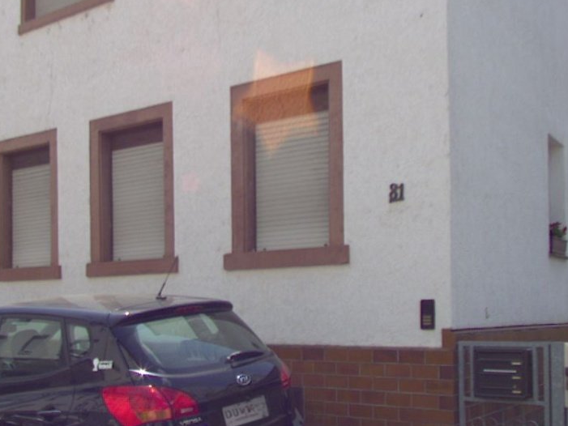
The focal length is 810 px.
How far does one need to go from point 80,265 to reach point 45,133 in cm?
177

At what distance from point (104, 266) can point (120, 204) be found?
2.52ft

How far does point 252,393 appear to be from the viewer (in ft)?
15.9

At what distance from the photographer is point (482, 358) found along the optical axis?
672cm

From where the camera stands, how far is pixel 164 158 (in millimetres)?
8966

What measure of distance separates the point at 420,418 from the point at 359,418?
1.95ft

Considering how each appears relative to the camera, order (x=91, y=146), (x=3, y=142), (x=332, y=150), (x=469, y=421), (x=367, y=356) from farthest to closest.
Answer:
(x=3, y=142), (x=91, y=146), (x=332, y=150), (x=367, y=356), (x=469, y=421)

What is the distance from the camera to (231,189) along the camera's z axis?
27.5 feet

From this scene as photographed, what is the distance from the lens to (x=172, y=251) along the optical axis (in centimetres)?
878

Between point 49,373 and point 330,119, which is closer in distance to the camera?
point 49,373

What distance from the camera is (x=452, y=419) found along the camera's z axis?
6.82 meters

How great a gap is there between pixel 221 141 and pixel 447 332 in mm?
3065

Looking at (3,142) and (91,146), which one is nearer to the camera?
(91,146)

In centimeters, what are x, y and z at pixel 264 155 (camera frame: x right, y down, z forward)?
(-21, -56, 840)

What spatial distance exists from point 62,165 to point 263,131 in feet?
9.51

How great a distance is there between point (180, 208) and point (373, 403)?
118 inches

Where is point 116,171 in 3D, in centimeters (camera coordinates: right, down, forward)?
(-201, -48, 955)

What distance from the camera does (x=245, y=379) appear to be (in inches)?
192

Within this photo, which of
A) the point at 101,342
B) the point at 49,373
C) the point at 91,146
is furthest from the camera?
the point at 91,146

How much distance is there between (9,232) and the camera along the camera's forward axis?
1059 centimetres

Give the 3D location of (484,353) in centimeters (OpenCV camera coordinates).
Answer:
(161, 113, 675)

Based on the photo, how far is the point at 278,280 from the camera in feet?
26.1
